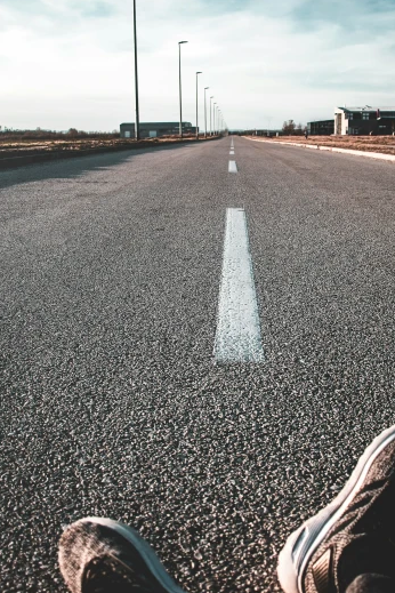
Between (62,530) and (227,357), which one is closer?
(62,530)

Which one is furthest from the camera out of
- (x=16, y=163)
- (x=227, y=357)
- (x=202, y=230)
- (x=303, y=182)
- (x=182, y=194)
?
(x=16, y=163)

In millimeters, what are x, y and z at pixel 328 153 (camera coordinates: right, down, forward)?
(5593, -6112, 23592)

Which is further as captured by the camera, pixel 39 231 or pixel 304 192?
pixel 304 192

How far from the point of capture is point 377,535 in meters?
1.23

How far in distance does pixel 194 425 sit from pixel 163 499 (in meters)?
0.36

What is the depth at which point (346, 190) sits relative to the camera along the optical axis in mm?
8718

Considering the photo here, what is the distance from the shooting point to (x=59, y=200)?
7.66 m

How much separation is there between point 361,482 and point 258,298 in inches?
72.5

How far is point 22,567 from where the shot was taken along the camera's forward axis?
130 cm

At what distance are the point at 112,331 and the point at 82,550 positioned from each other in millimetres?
1508

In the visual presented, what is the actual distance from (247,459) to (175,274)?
85.1 inches

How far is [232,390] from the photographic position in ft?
6.76

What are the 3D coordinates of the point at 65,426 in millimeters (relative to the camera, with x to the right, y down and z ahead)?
(-418, 413, 1846)

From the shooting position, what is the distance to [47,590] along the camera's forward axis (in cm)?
124

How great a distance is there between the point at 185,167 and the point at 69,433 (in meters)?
12.8

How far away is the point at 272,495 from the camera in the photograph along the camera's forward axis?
150cm

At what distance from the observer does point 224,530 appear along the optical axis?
1383 mm

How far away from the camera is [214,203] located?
715cm

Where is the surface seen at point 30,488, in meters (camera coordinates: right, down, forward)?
(-0.44, 0.51, 1.56)

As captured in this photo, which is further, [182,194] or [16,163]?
[16,163]

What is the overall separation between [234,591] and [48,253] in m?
3.53

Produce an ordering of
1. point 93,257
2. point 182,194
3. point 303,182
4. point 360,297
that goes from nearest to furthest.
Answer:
point 360,297 < point 93,257 < point 182,194 < point 303,182
